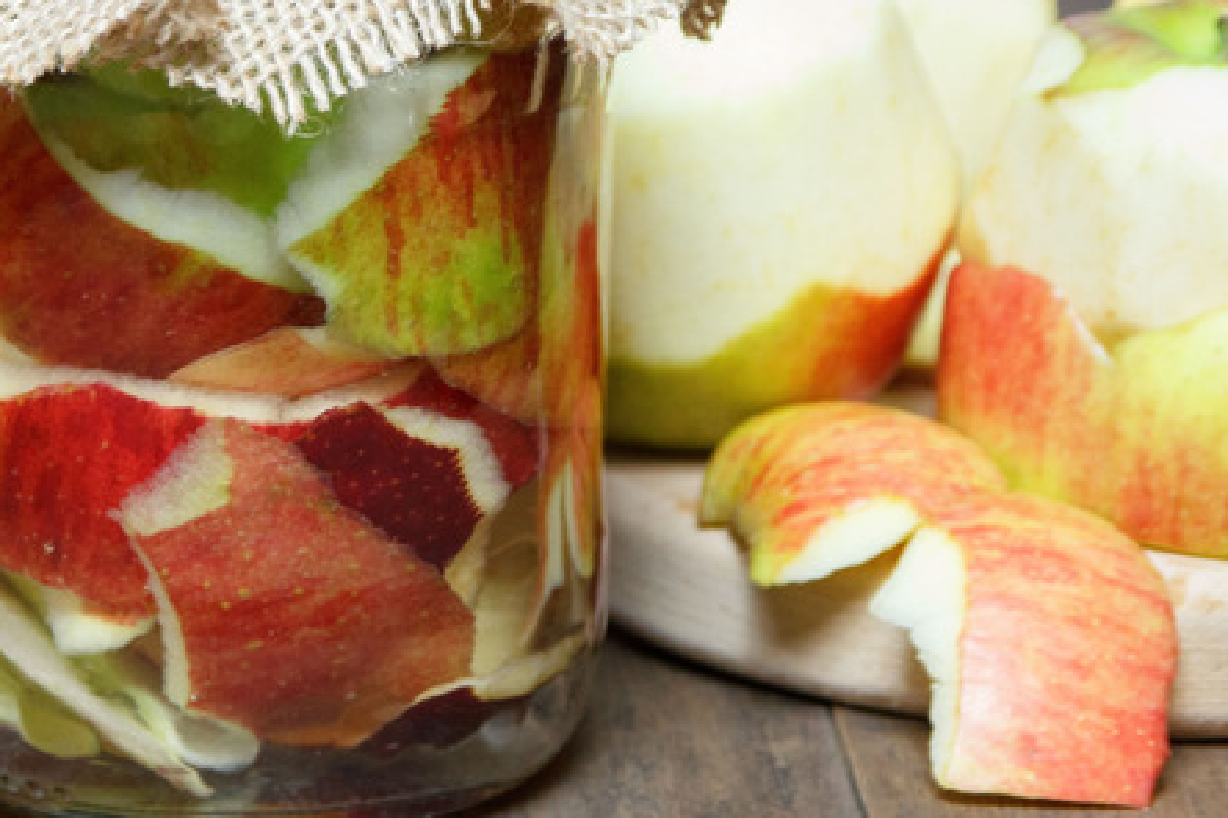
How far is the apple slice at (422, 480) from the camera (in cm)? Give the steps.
Edge pixels: (284, 421), (463, 543)
Actual span: about 2.8 cm
Span in the image = sqrt((463 - 284)^2 + (543 - 421)^2) = 217 px
Focal length: about 4860 px
Depth = focal length * actual span / span in the image = 4860 * 2.8 / 217 = 62.7 cm
